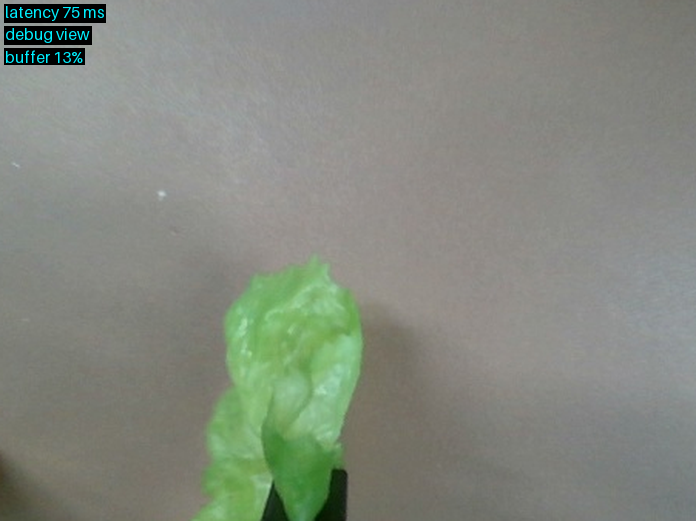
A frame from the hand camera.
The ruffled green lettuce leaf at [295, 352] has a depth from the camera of 139 millimetres.
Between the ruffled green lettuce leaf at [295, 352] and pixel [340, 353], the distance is 11 millimetres.
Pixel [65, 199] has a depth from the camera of 228 millimetres.
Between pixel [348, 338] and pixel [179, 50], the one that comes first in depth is pixel [348, 338].
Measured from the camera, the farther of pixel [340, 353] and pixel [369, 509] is pixel [369, 509].
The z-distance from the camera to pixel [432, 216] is 217 millimetres.
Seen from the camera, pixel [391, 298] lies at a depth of 217 millimetres.
